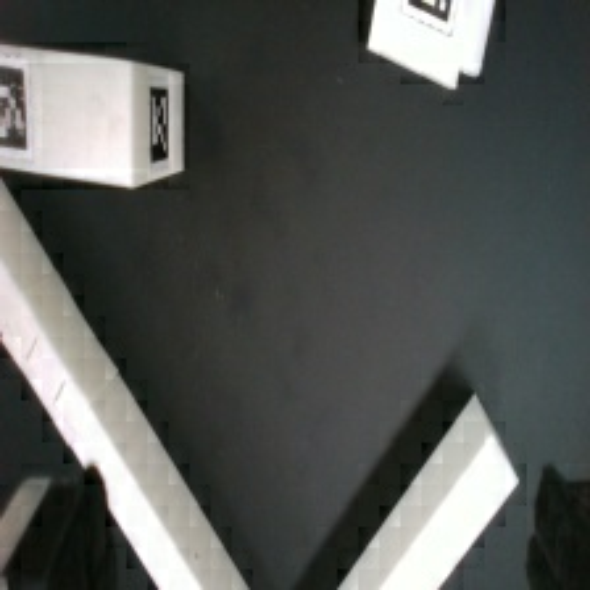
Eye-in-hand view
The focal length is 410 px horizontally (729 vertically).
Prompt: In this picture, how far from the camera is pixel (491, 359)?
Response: roughly 0.235 m

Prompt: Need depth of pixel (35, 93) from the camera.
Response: roughly 0.184 m

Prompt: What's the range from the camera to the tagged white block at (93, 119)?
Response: roughly 0.182 m

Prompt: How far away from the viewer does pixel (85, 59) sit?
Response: roughly 0.179 m

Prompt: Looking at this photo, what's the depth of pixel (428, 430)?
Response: roughly 0.245 m

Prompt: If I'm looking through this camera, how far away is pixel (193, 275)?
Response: roughly 0.249 m

